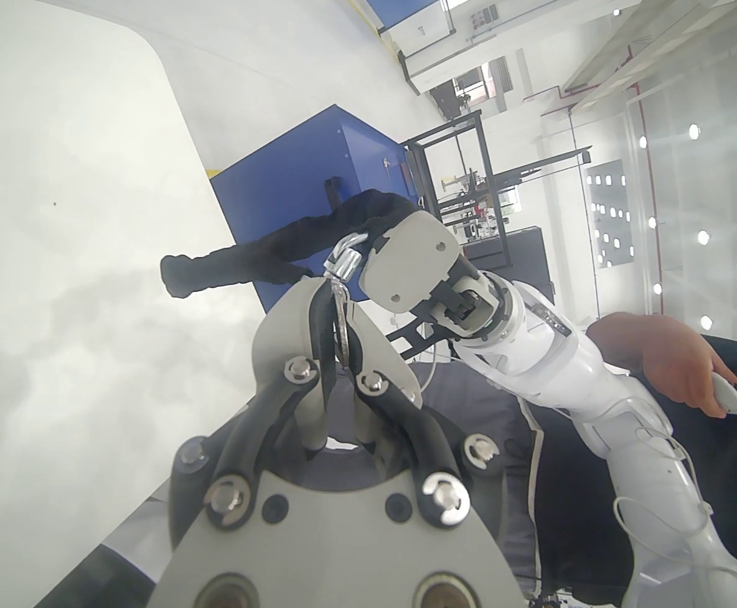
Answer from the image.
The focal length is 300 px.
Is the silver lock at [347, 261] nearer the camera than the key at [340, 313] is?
Nope.

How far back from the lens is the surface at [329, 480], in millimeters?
631

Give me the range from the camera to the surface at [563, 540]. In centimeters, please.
41.6

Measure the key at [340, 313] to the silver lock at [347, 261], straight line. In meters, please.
0.042

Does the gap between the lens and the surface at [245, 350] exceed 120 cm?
Nope.

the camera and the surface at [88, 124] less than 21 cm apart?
Nope.

